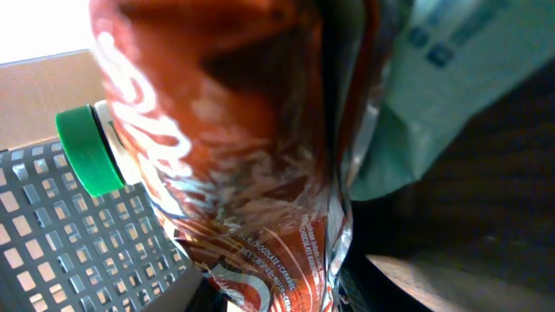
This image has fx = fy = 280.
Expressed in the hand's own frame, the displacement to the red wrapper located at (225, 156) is zero inches to the left, two inches up and one inch back.
